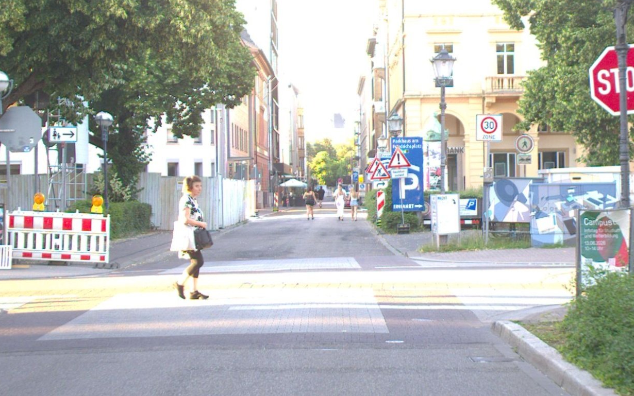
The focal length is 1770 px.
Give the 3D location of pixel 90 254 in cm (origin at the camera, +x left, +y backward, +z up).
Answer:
(461, -3604, -113)

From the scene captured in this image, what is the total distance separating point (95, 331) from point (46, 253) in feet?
54.6

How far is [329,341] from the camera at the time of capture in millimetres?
18219

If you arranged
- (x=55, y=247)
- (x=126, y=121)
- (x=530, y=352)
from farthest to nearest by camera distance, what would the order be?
1. (x=126, y=121)
2. (x=55, y=247)
3. (x=530, y=352)

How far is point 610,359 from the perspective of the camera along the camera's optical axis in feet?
46.8

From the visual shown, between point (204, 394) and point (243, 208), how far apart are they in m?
60.1

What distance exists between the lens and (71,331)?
1999 cm

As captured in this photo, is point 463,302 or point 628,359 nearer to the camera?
point 628,359

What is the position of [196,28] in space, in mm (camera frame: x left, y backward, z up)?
(2495, -36529, 3473)

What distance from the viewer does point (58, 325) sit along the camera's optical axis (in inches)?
826

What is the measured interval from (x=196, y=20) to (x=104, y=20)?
238cm

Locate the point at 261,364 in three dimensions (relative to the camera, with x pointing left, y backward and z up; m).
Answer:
(0.50, -16.04, -1.50)

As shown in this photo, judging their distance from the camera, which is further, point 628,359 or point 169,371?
point 169,371

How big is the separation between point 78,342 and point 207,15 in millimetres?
19176

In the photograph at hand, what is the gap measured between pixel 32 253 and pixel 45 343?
17.7m

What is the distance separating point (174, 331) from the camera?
64.9ft

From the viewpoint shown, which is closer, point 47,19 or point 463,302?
point 463,302

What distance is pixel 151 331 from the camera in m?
19.9

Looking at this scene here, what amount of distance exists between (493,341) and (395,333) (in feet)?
4.34

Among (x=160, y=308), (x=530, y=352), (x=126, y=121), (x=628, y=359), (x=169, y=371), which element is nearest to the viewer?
(x=628, y=359)

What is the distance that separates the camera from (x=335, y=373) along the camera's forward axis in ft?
50.3

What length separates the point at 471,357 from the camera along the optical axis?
16.8 meters

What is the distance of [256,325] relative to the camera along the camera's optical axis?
20.0 metres
